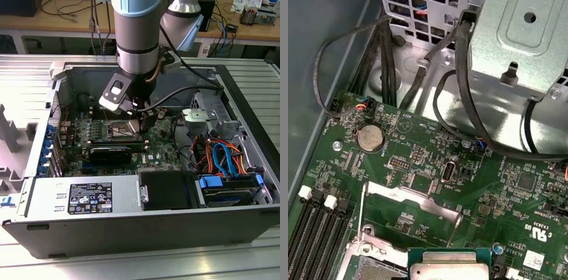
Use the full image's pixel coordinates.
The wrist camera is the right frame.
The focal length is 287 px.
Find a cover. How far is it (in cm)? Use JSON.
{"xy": [413, 200], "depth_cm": 21.7}
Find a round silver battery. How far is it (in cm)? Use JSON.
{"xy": [369, 138], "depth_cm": 21.9}
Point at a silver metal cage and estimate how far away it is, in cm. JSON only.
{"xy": [528, 32], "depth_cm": 14.1}
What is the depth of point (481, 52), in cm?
14.1
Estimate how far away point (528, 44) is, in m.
0.141
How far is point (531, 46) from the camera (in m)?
0.141
